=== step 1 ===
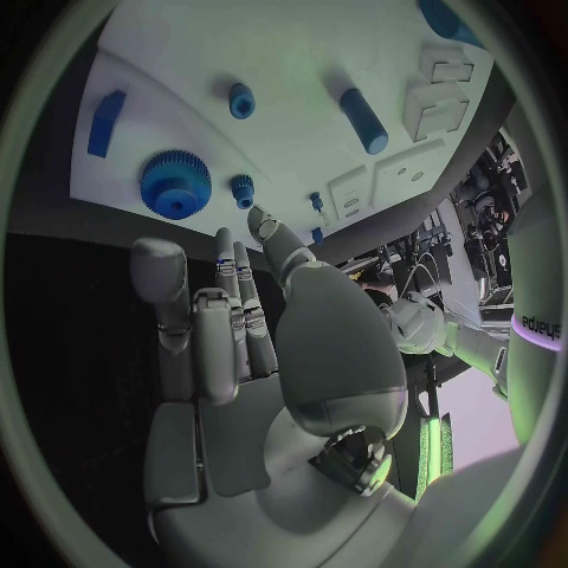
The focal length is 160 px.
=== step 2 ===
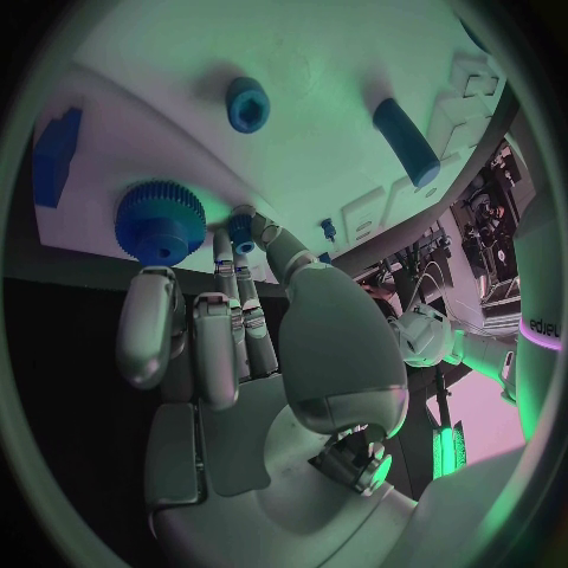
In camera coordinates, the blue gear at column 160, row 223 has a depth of 7.4cm.
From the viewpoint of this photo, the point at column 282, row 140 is 6.7cm away.
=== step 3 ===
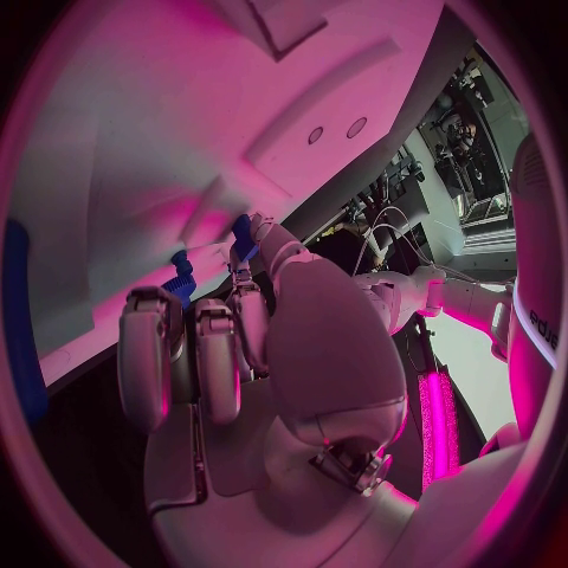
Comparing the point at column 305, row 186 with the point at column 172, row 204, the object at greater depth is the point at column 305, row 186.
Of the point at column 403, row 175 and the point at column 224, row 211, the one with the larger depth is the point at column 403, row 175.
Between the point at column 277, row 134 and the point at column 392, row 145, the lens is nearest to the point at column 277, row 134.
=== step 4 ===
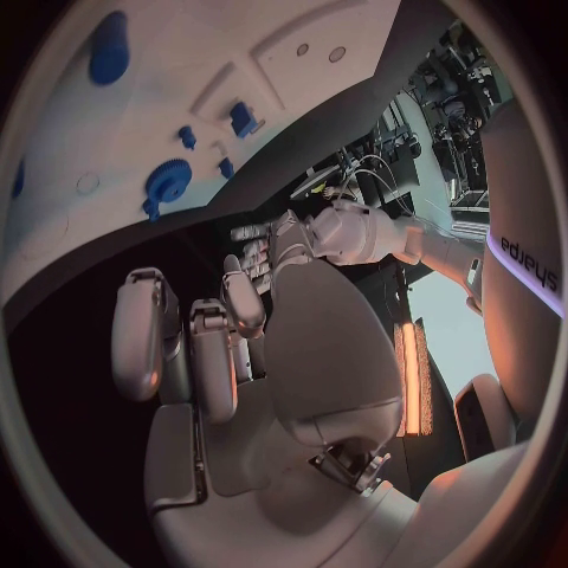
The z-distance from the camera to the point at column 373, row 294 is 222.1cm.
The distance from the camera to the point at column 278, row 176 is 49.3cm.
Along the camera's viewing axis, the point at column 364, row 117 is 31.8cm out.
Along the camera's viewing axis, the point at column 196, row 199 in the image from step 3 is 8.3cm out.
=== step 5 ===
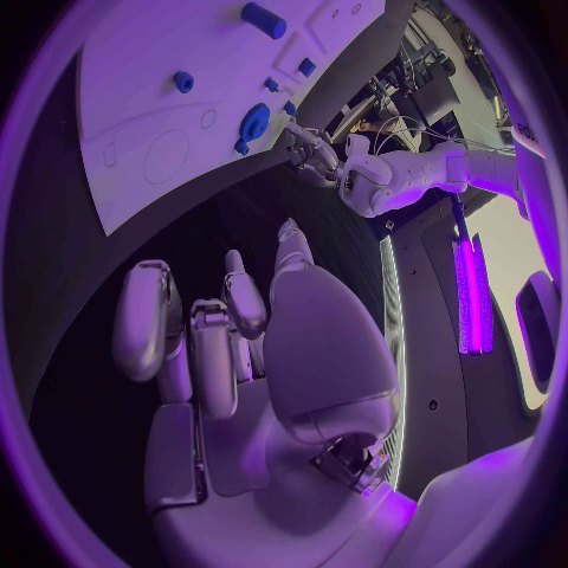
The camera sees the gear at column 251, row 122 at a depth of 19.9cm.
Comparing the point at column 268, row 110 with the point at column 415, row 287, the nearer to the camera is the point at column 268, row 110.
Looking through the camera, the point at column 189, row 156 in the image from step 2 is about 6.4cm away.
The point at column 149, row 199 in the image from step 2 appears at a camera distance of 6.2cm.
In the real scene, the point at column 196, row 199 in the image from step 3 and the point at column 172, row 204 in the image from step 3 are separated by 1.6cm, point to point.
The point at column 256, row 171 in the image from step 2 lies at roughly 7.7cm from the camera.
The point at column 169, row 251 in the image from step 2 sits 9.0cm from the camera.
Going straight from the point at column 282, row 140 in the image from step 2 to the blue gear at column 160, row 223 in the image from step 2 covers 7.5cm.
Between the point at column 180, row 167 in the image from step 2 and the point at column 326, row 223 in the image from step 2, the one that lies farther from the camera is the point at column 326, row 223 in the image from step 2.
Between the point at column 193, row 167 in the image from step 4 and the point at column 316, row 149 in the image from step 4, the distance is 38.5cm.
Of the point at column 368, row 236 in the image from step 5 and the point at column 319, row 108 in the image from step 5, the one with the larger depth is the point at column 368, row 236 in the image from step 5.
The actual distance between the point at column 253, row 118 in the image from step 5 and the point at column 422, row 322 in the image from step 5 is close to 182.0cm.
